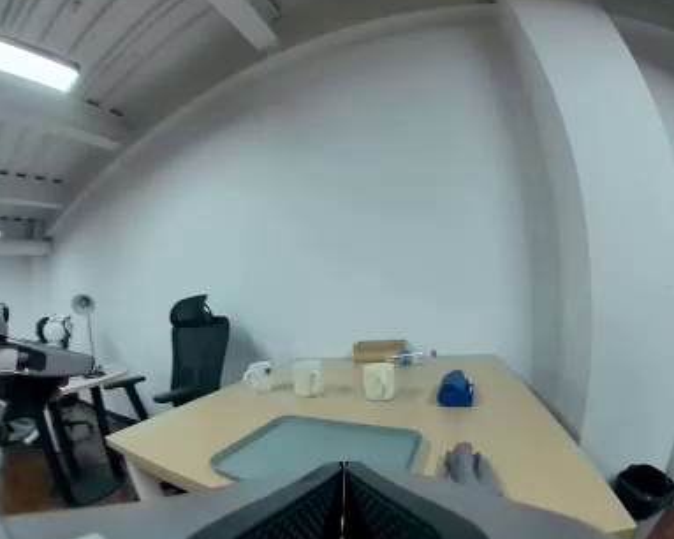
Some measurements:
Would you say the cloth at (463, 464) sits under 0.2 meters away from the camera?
no
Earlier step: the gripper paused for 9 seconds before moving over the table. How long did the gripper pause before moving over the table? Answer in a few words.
9 seconds
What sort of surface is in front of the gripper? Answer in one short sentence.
It is a light wood-coloured tabletop next to a white wall.
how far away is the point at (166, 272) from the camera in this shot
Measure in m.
1.8 meters
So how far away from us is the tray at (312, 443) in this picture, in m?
0.4 meters
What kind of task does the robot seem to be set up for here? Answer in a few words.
Moving tabletop objects, perhaps mugs
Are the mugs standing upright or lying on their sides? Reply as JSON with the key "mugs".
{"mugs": "upright"}
